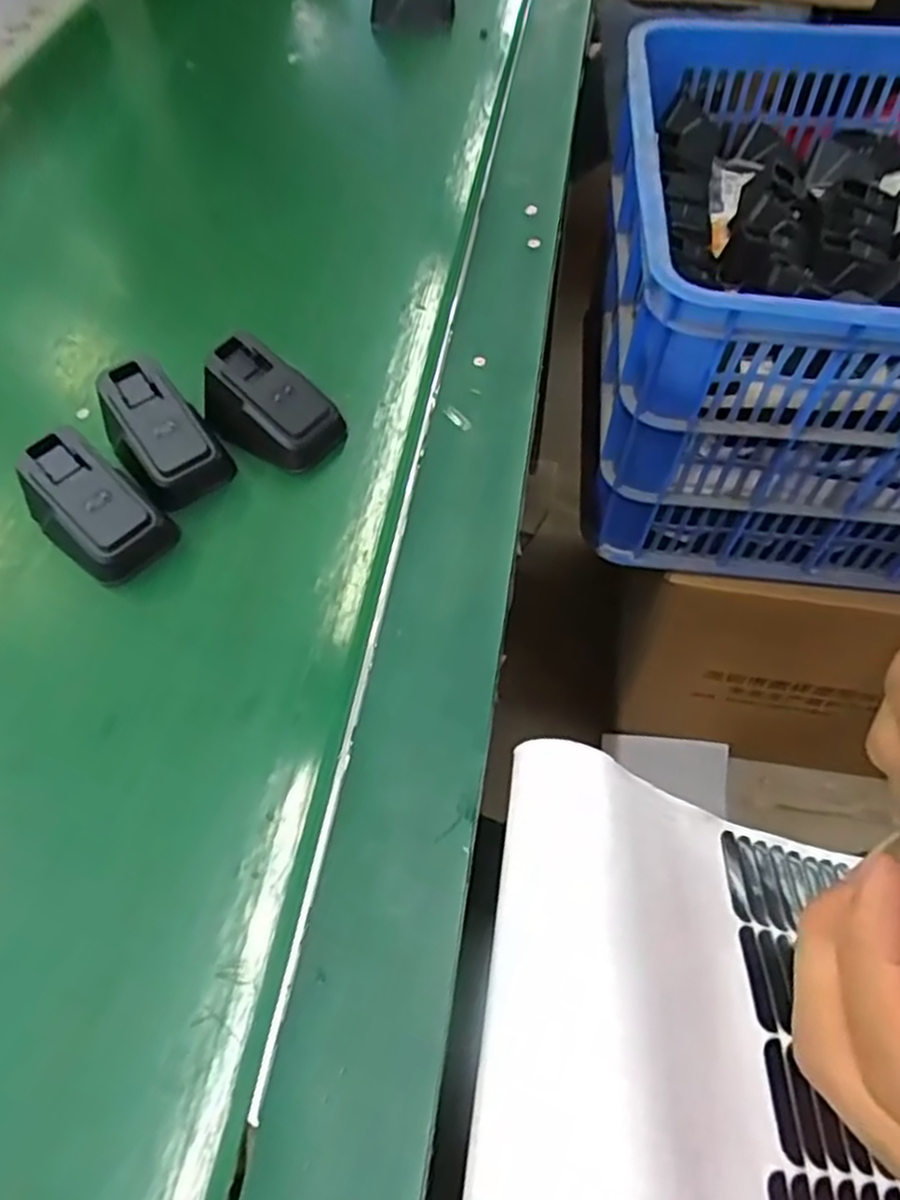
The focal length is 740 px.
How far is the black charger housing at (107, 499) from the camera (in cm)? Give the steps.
Edges: (28, 446), (148, 565)
Physical size ≈ 7.6 cm
Size in the image = √((148 - 28)² + (565 - 446)²) = 169 px
Distance = focal length · physical size / size in the image = 740 · 7.6 / 169 = 33.3 cm
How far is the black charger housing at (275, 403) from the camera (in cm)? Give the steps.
Edges: (208, 358), (334, 453)
Physical size ≈ 7.7 cm
Size in the image = √((334 - 208)² + (453 - 358)²) = 158 px
Distance = focal length · physical size / size in the image = 740 · 7.7 / 158 = 36.1 cm
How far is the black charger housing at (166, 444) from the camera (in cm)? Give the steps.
Edges: (105, 371), (203, 496)
Physical size ≈ 7.7 cm
Size in the image = √((203 - 105)² + (496 - 371)²) = 159 px
Distance = focal length · physical size / size in the image = 740 · 7.7 / 159 = 35.8 cm
